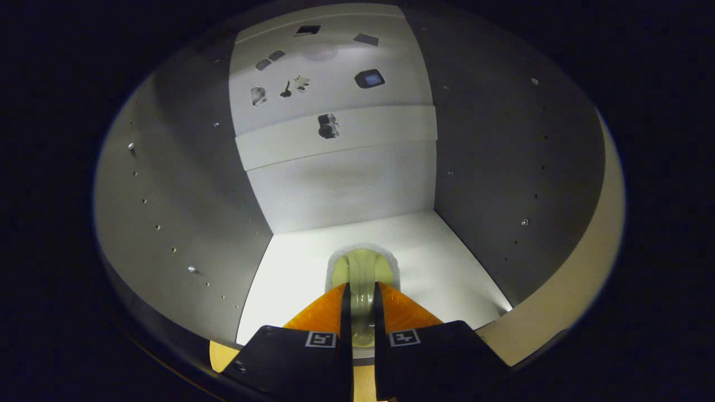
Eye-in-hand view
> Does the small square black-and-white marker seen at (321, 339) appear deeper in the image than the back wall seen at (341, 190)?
no
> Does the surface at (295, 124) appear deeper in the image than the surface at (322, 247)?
no
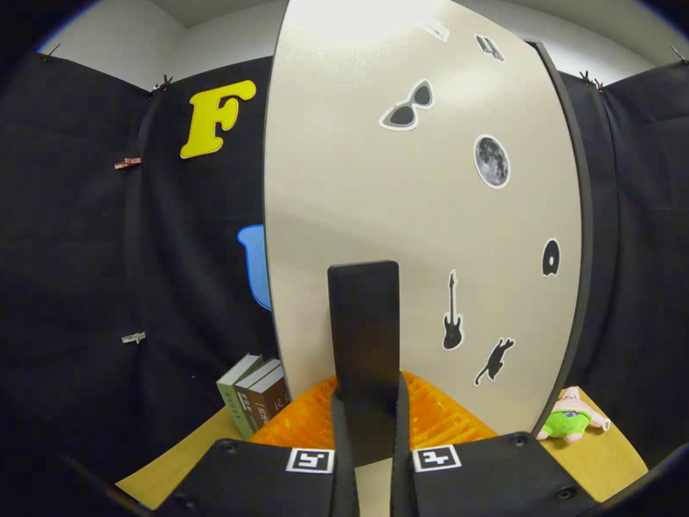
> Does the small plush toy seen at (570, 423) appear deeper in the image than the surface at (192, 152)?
no
